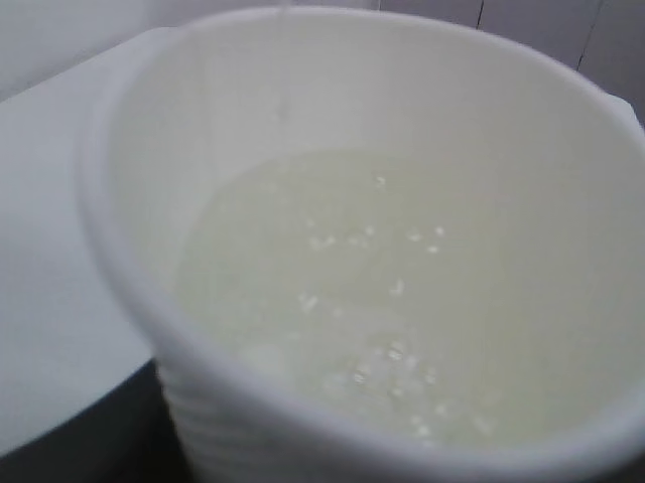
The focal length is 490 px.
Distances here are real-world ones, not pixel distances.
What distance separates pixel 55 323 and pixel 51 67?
14.34 inches

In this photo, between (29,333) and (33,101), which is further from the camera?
(33,101)

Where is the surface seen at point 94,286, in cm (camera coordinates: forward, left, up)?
(28.7, 13.1, -3.5)

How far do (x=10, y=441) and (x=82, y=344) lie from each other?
5.3 cm

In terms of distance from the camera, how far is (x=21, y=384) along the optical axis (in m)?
0.235

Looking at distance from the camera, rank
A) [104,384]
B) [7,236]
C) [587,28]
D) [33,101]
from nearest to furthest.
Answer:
[104,384], [7,236], [33,101], [587,28]

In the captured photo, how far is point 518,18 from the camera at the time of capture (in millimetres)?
1309

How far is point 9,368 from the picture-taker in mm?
241

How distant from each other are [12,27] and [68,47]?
0.074 meters

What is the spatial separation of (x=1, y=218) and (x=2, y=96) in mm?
206

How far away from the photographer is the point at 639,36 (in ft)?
4.135

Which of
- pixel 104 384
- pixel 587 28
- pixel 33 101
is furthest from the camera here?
pixel 587 28

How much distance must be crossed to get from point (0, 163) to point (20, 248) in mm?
111

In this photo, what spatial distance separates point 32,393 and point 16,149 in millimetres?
242

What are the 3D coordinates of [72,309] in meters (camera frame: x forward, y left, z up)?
(0.273, 0.137, -0.046)

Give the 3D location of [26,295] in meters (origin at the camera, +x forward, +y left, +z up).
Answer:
(0.278, 0.165, -0.039)

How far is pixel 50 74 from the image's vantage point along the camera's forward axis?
522 millimetres

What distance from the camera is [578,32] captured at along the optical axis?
129.9 centimetres

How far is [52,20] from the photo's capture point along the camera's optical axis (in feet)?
1.680

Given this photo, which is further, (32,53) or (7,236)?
(32,53)

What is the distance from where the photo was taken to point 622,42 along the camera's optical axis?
50.45 inches

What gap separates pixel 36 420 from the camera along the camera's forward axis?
22.2cm
